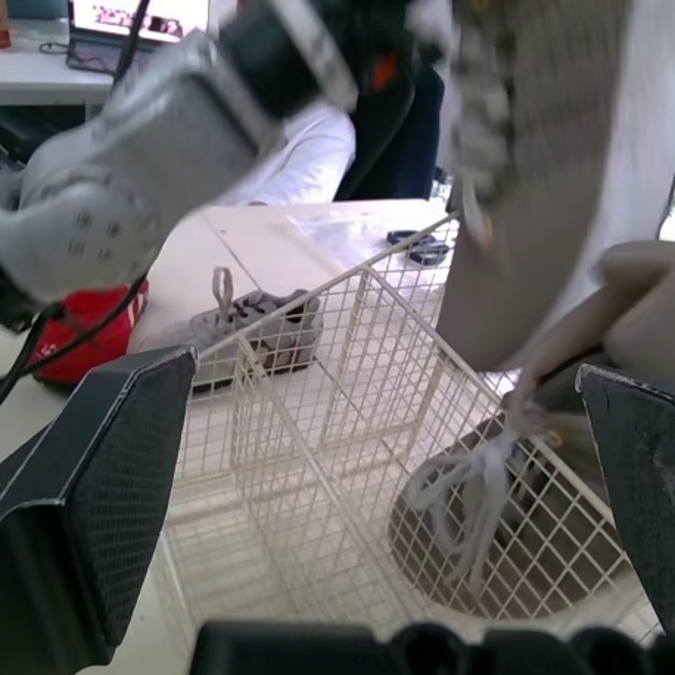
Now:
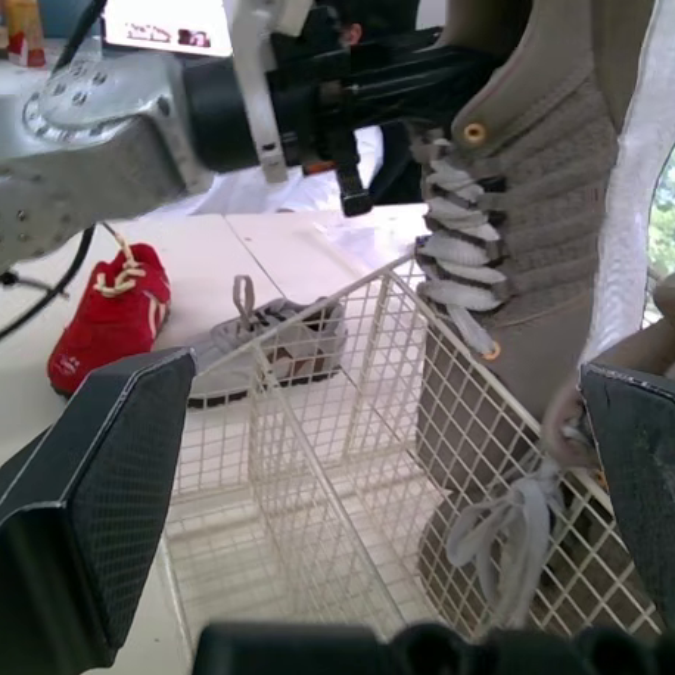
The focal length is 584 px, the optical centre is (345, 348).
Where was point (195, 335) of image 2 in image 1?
[173, 325]
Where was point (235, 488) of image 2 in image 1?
[217, 475]
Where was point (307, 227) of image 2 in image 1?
[281, 221]
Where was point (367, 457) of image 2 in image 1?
[345, 444]
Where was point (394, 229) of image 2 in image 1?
[366, 224]
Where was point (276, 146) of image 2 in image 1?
moved
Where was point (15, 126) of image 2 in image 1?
moved
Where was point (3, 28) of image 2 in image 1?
out of view
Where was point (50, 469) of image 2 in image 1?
on the gripper
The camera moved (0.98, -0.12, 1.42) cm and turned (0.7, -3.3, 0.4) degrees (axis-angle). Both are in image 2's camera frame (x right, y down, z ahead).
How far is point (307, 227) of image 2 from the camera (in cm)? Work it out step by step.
Same point in image 1: (281, 221)
Lens distortion: small
Without the rotation = (281, 221) rotated by (-0.7, 3.3, -0.4) degrees = (314, 229)
Disparity in x = 314 - 307 = 7 px, too small to triangulate
Depth by eye: about 74.5 cm
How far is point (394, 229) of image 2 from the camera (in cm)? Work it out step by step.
Same point in image 1: (366, 224)
Lens distortion: small
Without the rotation = (366, 224) rotated by (-0.7, 3.3, -0.4) degrees = (399, 231)
Disparity in x = 399 - 394 = 5 px, too small to triangulate
Depth by eye: about 76.6 cm
